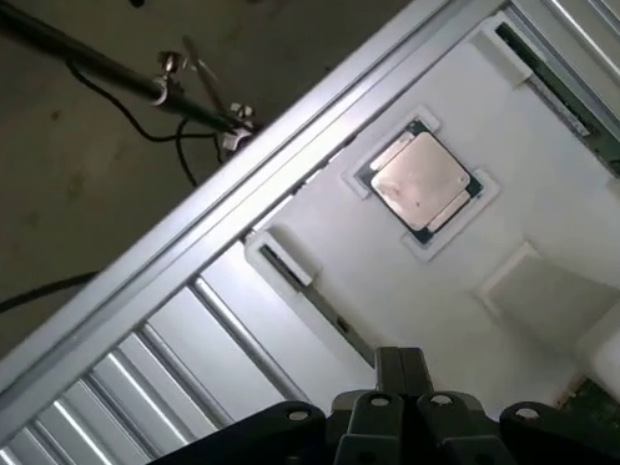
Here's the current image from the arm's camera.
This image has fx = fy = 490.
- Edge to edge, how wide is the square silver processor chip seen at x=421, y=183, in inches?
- 1.9 inches
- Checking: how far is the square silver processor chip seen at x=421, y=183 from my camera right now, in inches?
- 10.2 inches
